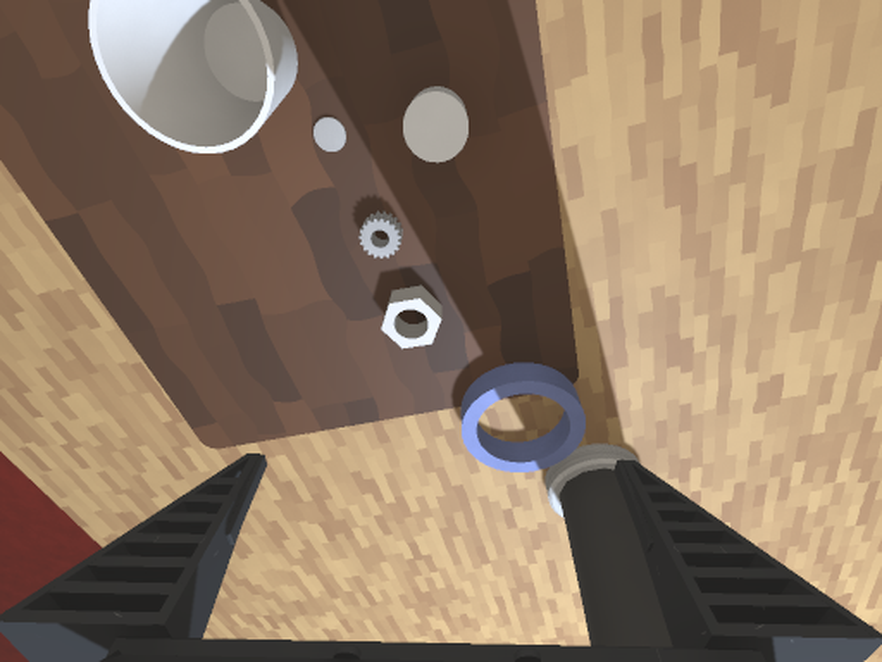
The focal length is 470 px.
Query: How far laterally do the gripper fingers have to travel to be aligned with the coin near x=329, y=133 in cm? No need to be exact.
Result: 7 cm to the left
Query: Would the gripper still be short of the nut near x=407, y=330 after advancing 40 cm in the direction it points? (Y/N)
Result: N
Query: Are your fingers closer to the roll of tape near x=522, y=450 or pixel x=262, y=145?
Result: pixel x=262, y=145
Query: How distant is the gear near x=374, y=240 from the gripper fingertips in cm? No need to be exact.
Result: about 20 cm
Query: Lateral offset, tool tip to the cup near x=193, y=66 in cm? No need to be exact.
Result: 14 cm to the left
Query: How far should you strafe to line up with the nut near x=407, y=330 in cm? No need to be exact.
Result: 3 cm to the left
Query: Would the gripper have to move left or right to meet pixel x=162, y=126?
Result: left
